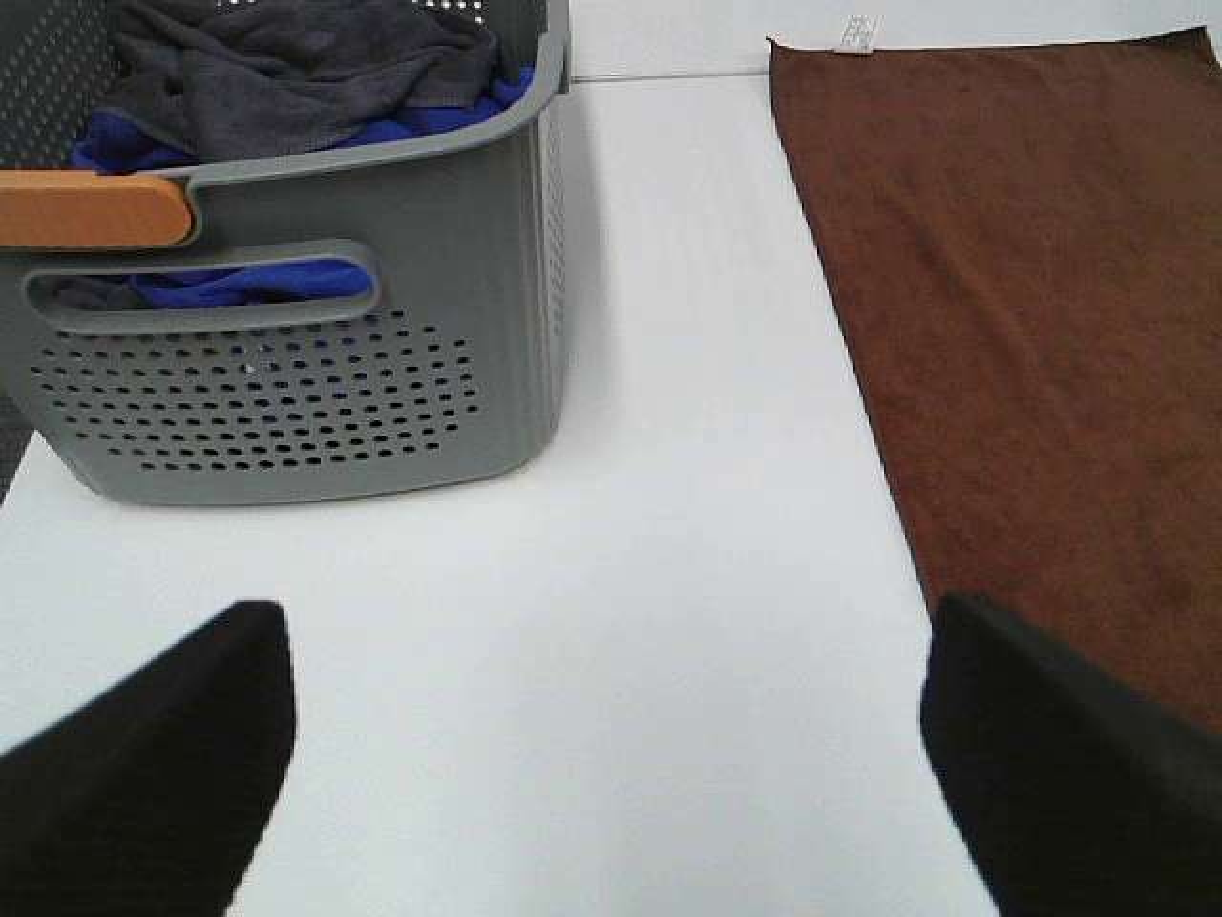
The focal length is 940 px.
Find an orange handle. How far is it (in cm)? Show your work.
Location: (65, 209)
Edge pixels: (96, 172), (96, 247)
Apparent span = 247 - 172 = 75 px
Physical span ≈ 2.5 cm
Depth = focal length · physical span / apparent span = 940 · 2.5 / 75 = 31.3 cm
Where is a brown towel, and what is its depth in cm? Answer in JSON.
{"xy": [1012, 205], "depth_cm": 58.4}
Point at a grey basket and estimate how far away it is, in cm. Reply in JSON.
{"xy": [413, 383], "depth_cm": 39.3}
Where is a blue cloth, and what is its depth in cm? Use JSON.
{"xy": [117, 148], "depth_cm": 50.6}
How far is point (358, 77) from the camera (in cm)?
56.8
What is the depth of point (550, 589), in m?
0.414
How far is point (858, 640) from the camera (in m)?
0.393
